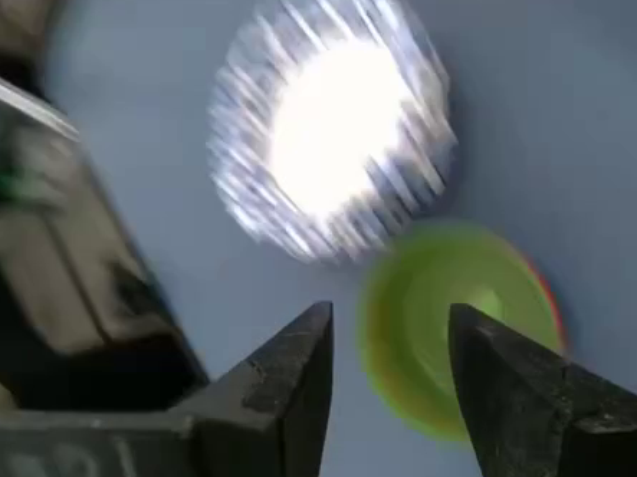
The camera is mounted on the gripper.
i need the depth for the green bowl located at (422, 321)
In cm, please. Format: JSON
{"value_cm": 29.5}
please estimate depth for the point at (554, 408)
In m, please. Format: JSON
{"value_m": 0.059}
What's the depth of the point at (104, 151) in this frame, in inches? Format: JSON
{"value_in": 22.5}
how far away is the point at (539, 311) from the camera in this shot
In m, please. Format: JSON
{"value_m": 0.246}
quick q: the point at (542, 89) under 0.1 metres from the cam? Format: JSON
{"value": false}
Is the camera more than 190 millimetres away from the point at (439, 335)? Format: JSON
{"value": true}
